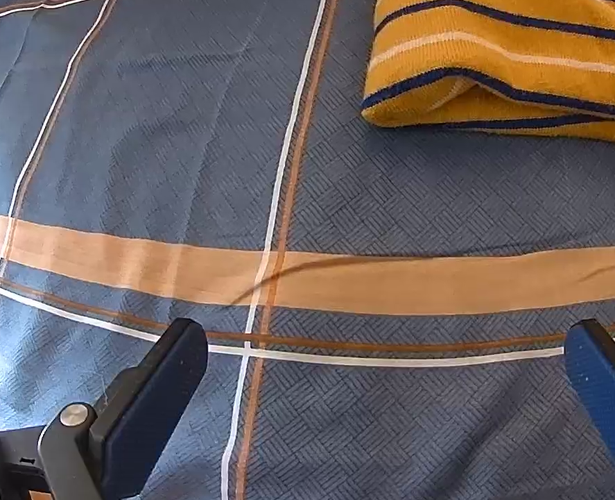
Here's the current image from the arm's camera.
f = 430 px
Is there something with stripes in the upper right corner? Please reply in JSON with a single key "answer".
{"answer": "yes"}

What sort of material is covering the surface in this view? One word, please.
Fabric

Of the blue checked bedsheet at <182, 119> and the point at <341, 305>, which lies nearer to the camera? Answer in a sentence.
The point at <341, 305> is closest.

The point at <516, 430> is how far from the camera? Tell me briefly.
Somewhere near 6 inches.

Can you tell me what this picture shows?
A folded yellow knit item with navy and pale stripes lies on a blue patterned cloth with white, brown and tan bands, with dark gripper jaws at the lower edges.

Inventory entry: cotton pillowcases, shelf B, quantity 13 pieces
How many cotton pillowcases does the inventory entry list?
The entry lists 13 pieces.

